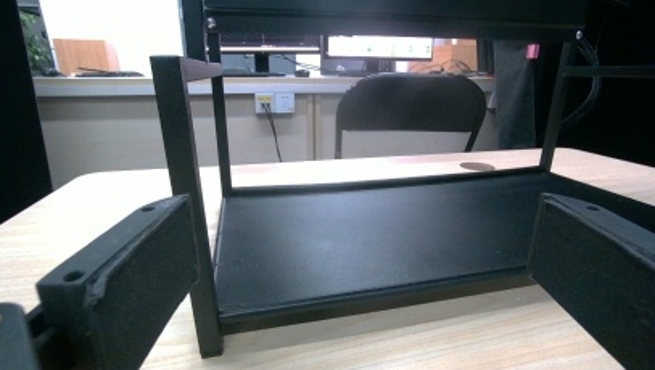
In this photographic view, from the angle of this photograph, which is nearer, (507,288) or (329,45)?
(507,288)

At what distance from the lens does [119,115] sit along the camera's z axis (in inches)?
54.98

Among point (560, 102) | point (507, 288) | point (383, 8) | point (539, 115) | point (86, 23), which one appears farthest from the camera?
point (86, 23)

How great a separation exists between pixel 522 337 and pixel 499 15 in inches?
12.05

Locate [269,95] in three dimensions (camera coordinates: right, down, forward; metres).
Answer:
(-0.249, -0.385, 1.511)

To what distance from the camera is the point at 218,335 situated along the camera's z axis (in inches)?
7.60

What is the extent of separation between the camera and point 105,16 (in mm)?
2923

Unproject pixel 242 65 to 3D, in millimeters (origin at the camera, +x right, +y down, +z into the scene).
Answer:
(-470, -661, 1931)

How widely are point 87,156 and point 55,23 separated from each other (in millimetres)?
2300

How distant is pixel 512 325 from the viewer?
21.9 cm

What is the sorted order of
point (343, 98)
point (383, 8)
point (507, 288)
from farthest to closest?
point (343, 98)
point (383, 8)
point (507, 288)

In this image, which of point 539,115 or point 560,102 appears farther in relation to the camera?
point 539,115

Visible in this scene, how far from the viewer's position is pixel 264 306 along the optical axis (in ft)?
0.696

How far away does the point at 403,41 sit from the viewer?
187.5 centimetres

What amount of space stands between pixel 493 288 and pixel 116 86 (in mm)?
1510

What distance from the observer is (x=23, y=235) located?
32.9 centimetres

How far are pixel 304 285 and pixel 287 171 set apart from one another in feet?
0.956

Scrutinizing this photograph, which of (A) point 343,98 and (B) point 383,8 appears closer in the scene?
(B) point 383,8

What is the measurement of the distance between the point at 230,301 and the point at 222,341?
2.5cm

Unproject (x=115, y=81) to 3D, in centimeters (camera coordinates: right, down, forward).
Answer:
(-81.4, -39.8, 133.7)

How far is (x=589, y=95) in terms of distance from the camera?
1387mm

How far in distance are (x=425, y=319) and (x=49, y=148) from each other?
164.3 centimetres

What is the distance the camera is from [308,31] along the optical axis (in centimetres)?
33.6
